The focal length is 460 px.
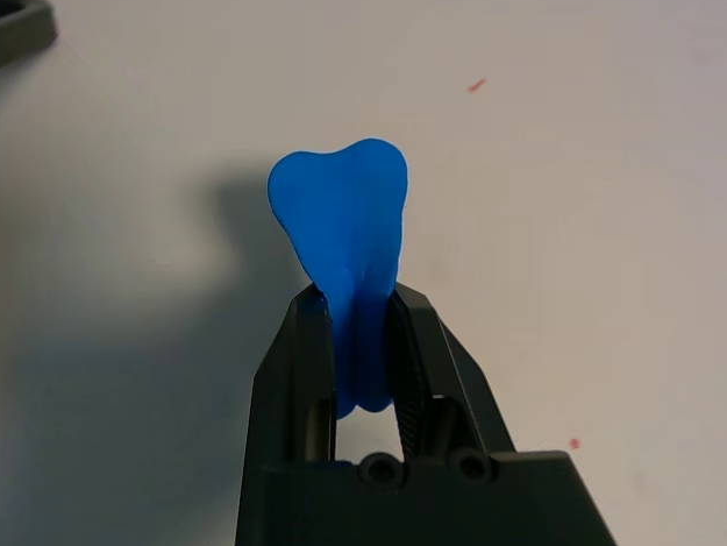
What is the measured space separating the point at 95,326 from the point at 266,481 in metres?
0.14

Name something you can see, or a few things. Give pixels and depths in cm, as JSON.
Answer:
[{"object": "blue eraser", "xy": [341, 219], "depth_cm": 12.1}]

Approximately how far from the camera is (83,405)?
16.2 centimetres

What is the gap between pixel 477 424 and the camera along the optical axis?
0.08 metres

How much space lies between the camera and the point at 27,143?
171 mm

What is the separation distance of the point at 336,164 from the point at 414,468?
3.18 inches

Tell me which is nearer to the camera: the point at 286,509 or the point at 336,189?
the point at 286,509

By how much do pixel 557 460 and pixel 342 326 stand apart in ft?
0.21

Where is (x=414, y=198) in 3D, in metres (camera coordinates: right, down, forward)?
(0.023, -0.033, 0.203)

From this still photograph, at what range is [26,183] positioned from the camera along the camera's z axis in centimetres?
16.8

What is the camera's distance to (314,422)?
0.264ft

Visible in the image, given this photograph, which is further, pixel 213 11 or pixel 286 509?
pixel 213 11

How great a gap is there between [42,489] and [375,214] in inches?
5.94

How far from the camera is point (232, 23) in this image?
7.63 inches

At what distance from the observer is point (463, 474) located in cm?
6.7

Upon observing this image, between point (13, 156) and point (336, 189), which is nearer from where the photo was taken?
point (336, 189)

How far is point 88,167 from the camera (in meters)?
0.17

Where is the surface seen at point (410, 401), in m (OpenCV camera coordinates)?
(0.010, 0.027, 0.098)
